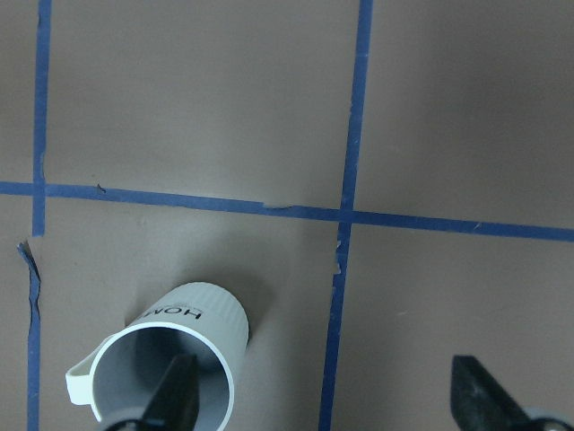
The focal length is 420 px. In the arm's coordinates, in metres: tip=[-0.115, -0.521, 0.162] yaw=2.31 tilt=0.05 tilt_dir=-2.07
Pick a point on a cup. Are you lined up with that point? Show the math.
Cup: at (200, 321)
Going straight down, the gripper lands at: (310, 276)
Gap right in the picture: about -0.069 m
Gap up in the picture: about -0.010 m
Picture right, in the arm's axes = (cos(yaw), sin(yaw)) = (cos(2.31), sin(2.31)) = (-0.674, 0.739)
Picture up, in the arm's axes = (-sin(yaw), cos(yaw)) = (-0.739, -0.674)
Move = gap right * picture right + gap up * picture up = -0.069 * (-0.674, 0.739) + (-0.010) * (-0.739, -0.674) = (0.054, -0.044) m
New position = tip + move = (-0.115, -0.521) + (0.054, -0.044) = (-0.061, -0.565) m
Distance to move = sqrt(0.054^2 + (-0.044)^2) = 0.070 m
Lined up (within 0.02 m)? 0.070 >= 0.02, so no
